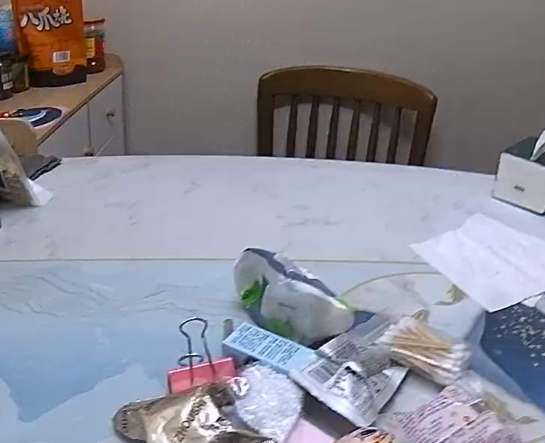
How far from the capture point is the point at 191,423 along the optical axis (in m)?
0.344

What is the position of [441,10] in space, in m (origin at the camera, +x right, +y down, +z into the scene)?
(0.411, -0.564, 1.357)

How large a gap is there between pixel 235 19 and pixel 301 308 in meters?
1.115

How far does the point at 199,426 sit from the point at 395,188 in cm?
53.3

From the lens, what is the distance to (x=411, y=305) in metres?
0.532

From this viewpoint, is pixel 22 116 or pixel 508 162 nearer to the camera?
pixel 508 162

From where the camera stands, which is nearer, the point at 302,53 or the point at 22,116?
the point at 22,116

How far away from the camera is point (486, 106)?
146.8 cm

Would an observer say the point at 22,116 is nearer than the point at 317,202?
No

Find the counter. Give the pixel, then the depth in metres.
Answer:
(233, 206), 0.719 metres

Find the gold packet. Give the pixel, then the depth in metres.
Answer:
(188,428), 0.342 metres

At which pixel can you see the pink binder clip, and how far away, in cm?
(200, 367), 41.1 cm

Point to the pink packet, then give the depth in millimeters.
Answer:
[462,442], 325 millimeters

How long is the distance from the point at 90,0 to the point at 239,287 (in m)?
1.145

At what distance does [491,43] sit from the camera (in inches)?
54.77

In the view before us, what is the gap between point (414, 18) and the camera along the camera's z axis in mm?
1370

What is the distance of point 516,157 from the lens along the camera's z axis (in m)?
0.745

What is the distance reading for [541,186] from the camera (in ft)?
2.396

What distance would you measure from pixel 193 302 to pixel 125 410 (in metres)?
0.163

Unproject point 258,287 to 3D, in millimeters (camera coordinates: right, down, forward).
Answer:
(-13, 60, 510)

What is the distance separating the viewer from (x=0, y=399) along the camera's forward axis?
0.406 m
